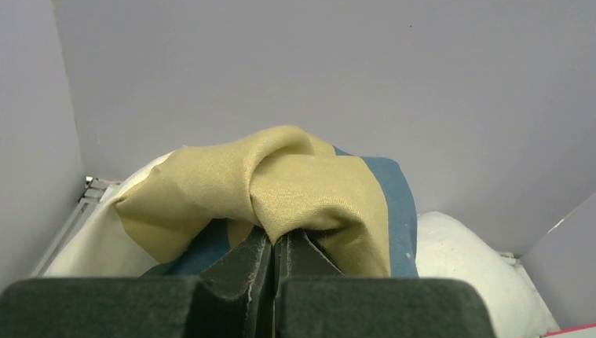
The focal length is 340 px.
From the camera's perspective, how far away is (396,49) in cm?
59.2

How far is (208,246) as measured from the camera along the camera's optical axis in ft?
0.487

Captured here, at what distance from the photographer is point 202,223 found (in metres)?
0.139

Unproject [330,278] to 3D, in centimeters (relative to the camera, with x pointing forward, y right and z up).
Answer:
(3.4, 0.3, -1.1)

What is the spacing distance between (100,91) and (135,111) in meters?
0.069

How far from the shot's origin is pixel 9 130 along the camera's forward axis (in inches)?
19.67

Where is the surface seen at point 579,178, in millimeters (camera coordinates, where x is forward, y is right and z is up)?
(798, 670, -23)

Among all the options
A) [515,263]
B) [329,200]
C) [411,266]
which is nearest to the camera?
[329,200]

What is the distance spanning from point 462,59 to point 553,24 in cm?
14.8

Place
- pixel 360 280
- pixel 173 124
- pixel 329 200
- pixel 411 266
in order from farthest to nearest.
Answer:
pixel 173 124
pixel 411 266
pixel 329 200
pixel 360 280

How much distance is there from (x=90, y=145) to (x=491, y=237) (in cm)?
103.4

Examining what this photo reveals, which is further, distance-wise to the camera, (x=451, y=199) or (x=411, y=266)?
(x=451, y=199)

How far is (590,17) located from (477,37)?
0.180m

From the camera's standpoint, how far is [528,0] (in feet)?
1.777

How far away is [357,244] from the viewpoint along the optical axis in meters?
0.118

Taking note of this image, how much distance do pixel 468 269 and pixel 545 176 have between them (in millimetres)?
366

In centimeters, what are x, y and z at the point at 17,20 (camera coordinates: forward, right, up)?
(47.9, -39.7, 20.9)

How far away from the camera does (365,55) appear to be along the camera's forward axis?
600 millimetres

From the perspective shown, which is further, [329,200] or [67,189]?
[67,189]

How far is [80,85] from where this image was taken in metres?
0.640

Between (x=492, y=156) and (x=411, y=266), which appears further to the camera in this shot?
(x=492, y=156)

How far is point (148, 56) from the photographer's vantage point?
605 mm

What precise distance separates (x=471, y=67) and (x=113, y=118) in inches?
27.41
